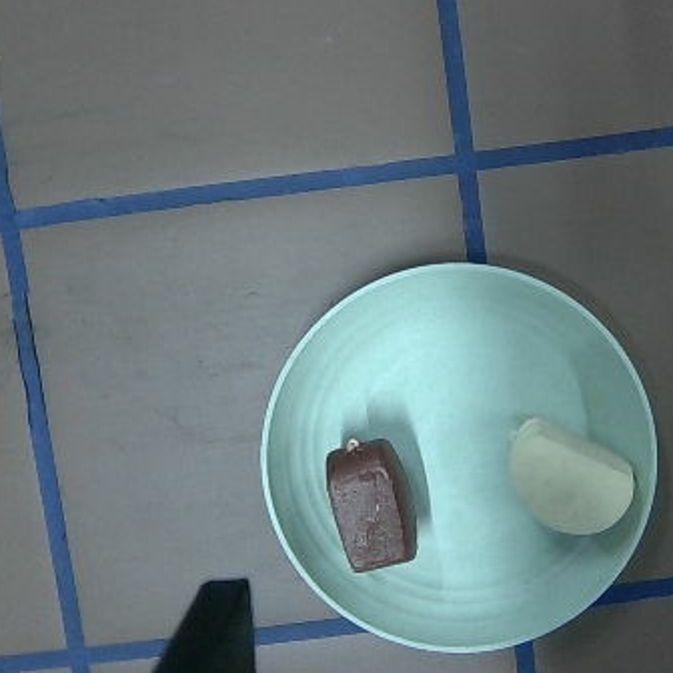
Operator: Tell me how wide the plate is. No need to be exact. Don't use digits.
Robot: Twenty centimetres
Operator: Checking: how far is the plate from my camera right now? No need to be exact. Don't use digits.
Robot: Forty-eight centimetres
